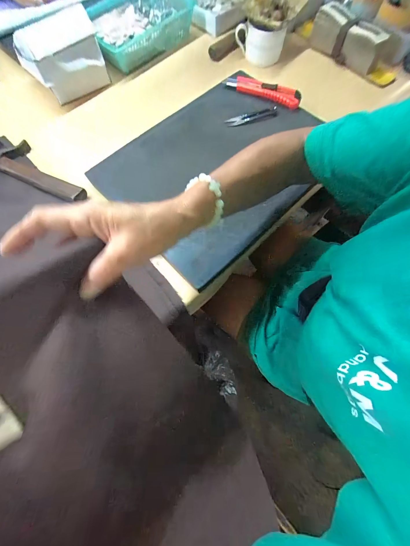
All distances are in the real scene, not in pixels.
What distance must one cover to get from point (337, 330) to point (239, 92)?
47.9 cm

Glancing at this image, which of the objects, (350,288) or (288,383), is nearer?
(350,288)

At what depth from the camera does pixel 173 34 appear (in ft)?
1.752

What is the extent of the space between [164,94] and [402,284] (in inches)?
26.44

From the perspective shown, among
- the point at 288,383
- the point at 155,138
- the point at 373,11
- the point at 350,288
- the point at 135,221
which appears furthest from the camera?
the point at 373,11

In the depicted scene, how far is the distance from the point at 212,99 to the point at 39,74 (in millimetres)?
320

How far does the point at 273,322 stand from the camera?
44.7 cm

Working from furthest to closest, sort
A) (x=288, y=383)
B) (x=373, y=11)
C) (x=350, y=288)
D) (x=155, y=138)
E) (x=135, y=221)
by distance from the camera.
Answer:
(x=373, y=11) → (x=155, y=138) → (x=288, y=383) → (x=350, y=288) → (x=135, y=221)

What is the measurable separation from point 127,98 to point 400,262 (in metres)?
0.657

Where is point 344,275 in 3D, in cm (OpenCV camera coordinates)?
(16.6, 0.3, 27.5)

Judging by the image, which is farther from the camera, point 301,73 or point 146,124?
point 146,124

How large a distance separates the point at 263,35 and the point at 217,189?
48.1 cm

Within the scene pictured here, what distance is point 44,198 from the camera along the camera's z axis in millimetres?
441

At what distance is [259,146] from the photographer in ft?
0.824

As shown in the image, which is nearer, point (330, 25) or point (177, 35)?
point (330, 25)

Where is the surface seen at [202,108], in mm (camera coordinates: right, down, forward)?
(-4, -322, 449)

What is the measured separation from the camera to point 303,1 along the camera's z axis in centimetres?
46.7

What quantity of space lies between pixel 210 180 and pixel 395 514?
0.266 meters

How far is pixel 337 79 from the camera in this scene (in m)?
0.527

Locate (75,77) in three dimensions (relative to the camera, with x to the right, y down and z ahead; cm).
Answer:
(-25.4, -38.2, 44.9)

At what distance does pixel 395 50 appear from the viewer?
47.9 cm

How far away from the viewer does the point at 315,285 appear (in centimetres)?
39.8

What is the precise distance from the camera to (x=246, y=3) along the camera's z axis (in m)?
0.483
